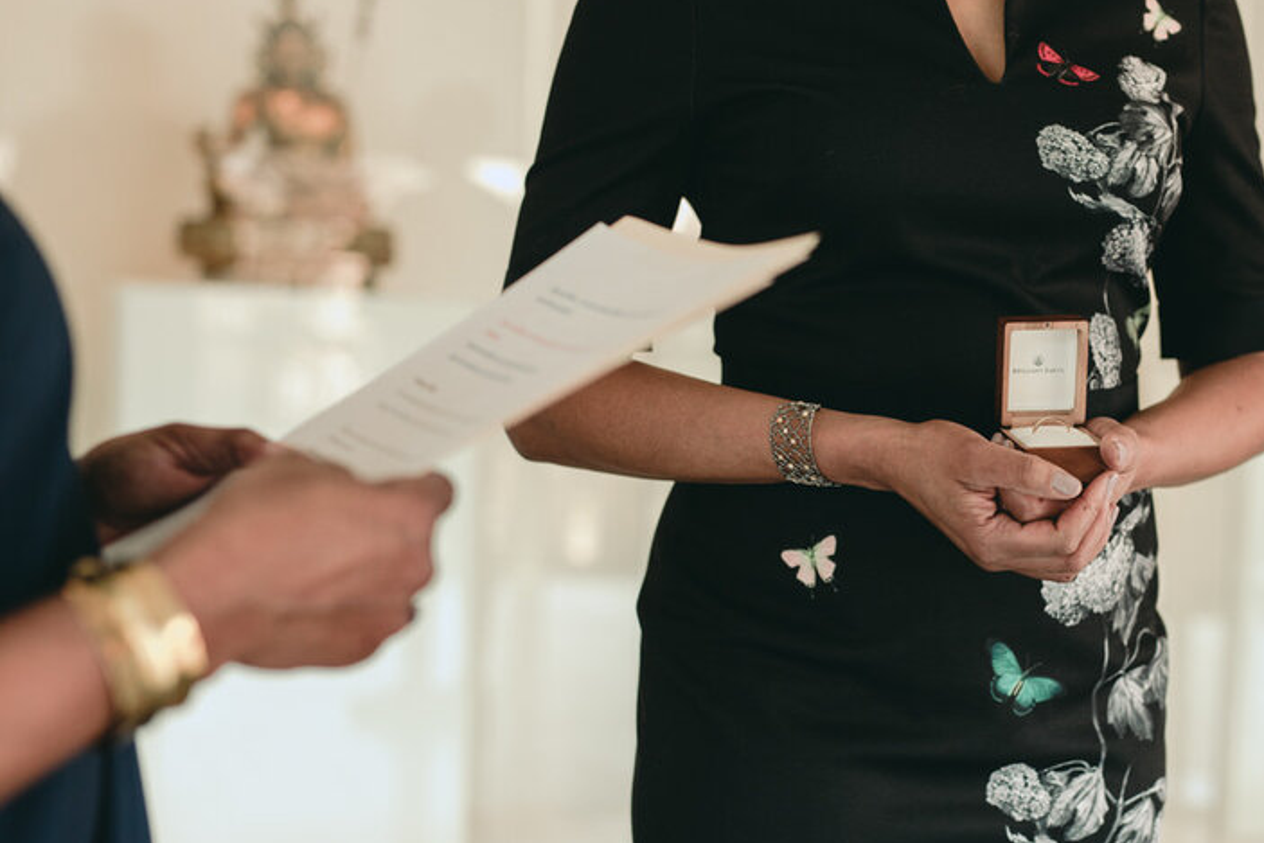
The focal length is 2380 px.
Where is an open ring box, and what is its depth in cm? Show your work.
Position in the image: (1047, 392)
Endpoints: (1029, 317), (1083, 482)
Size in pixels = √((1083 - 1029)² + (482 - 317)²) = 174 px
Real size ≈ 10.9 cm
Depth = focal length × real size / size in pixels = 2380 × 10.9 / 174 = 149.1 cm
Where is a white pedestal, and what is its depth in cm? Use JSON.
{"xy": [310, 732], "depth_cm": 313.4}
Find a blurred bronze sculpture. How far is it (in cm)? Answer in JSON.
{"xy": [288, 173], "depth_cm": 313.0}
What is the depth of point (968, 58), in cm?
151.9
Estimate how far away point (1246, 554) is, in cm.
367.1
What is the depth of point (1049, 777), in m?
1.545
